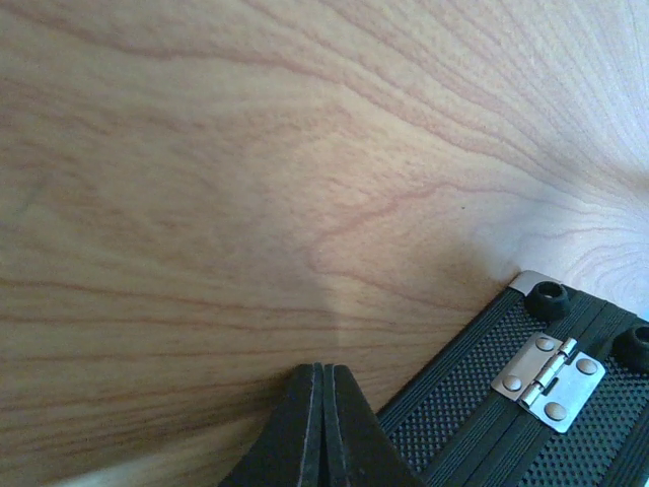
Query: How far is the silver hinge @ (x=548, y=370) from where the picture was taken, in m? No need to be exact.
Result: approx. 0.13 m
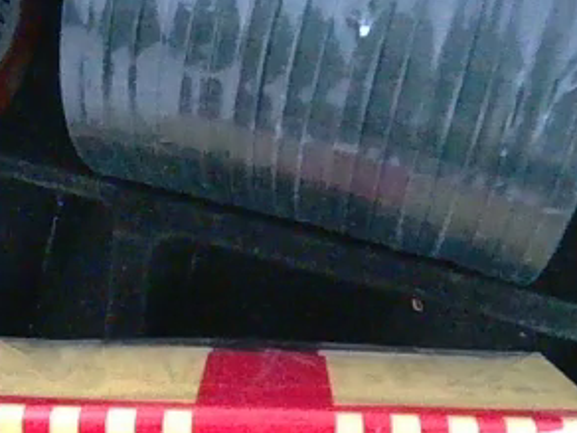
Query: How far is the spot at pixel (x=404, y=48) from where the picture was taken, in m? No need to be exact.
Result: approx. 0.08 m
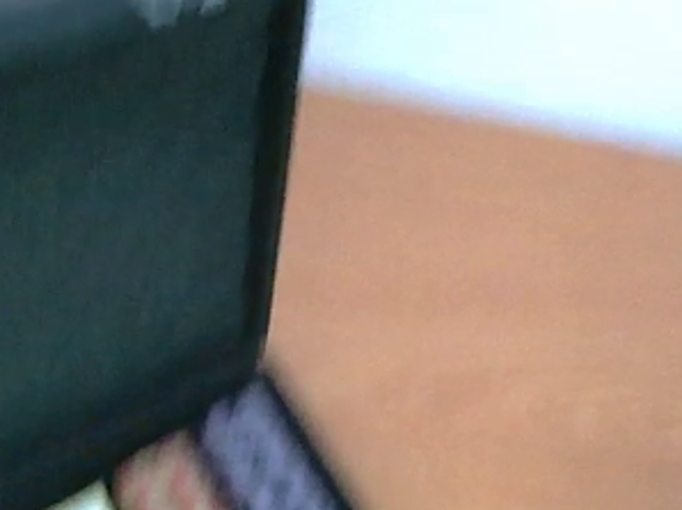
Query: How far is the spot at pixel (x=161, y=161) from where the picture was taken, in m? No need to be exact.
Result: approx. 0.29 m
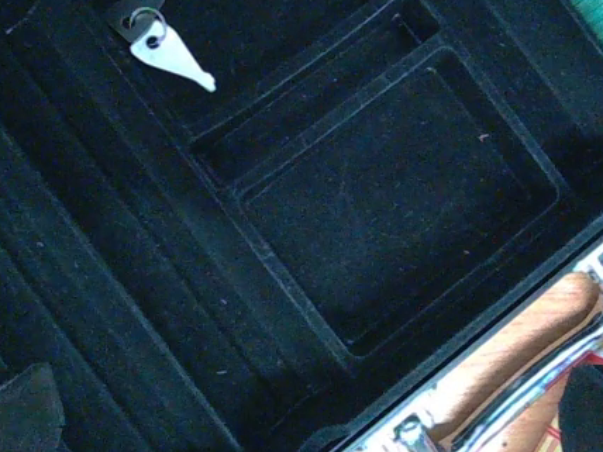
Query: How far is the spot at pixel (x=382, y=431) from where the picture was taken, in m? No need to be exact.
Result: approx. 0.17 m
